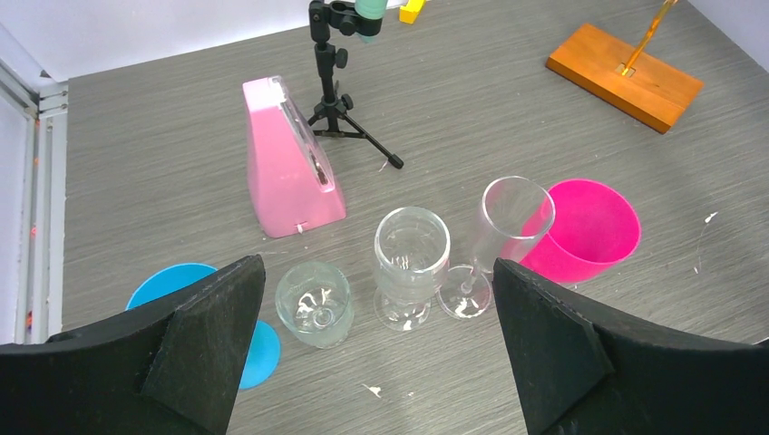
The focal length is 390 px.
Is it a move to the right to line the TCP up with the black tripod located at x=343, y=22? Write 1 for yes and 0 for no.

0

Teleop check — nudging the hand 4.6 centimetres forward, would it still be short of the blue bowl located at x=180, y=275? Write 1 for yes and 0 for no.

1

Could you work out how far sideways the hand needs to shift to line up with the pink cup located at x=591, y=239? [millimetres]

Right 204 millimetres

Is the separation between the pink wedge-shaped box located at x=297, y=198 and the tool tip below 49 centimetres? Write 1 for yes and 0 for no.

1

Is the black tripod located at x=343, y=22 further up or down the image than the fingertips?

Up

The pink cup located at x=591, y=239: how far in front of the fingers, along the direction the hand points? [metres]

About 0.144 metres

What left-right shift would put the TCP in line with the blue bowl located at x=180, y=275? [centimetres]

Left 16.3 centimetres

